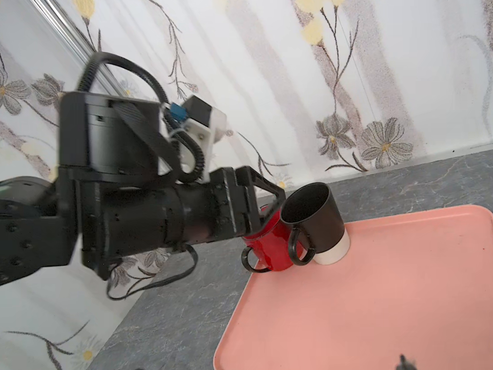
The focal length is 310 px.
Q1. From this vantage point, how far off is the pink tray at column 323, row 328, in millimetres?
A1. 422 mm or so.

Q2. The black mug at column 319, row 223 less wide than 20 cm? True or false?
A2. True

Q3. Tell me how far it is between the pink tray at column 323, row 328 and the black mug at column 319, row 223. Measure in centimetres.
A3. Around 13.8 cm, point to point.

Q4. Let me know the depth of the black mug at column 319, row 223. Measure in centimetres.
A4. 45.1 cm from the camera.

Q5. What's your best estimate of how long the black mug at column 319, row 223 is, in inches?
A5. 4.8 in end to end.

